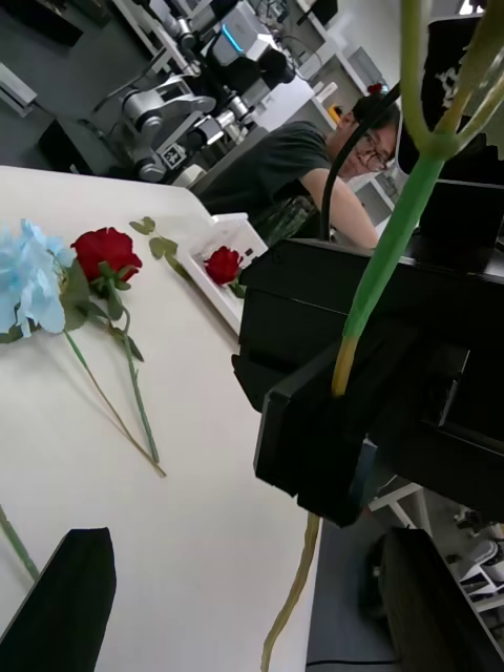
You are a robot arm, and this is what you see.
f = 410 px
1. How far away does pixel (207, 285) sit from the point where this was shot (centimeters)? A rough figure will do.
79 cm
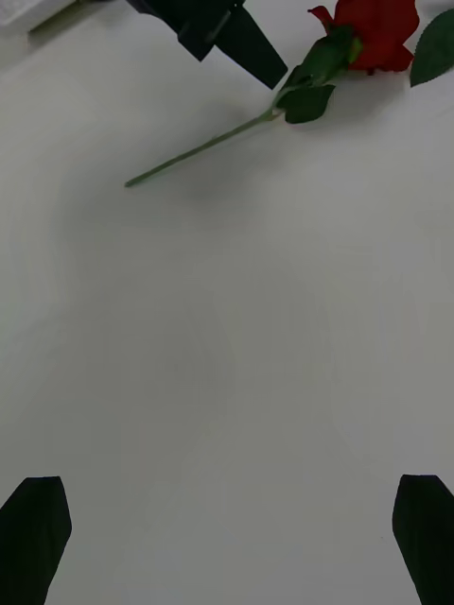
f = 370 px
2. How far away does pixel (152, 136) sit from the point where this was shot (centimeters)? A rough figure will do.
42 cm
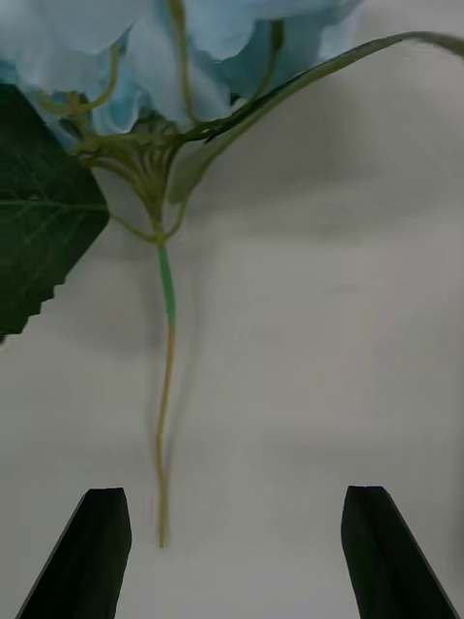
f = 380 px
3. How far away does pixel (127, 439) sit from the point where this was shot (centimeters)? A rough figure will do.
20 cm
